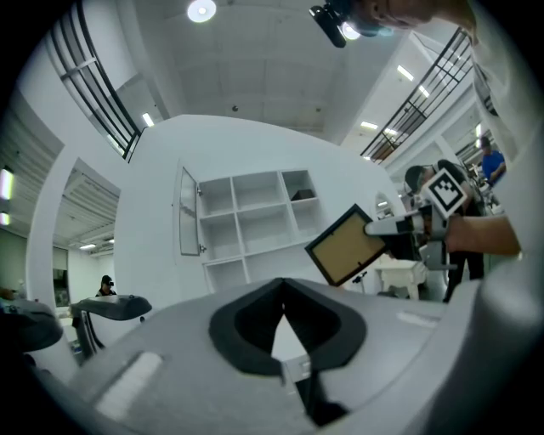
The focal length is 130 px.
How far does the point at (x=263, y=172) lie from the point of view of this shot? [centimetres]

Approx. 104 centimetres

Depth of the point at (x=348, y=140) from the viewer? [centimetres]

Approx. 410 centimetres

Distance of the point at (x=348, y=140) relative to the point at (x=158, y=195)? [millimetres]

Approx. 5727 millimetres

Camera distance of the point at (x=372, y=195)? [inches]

Approx. 57 inches

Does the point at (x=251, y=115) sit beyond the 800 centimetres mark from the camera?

No

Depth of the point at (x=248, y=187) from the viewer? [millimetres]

Approx. 1189 millimetres

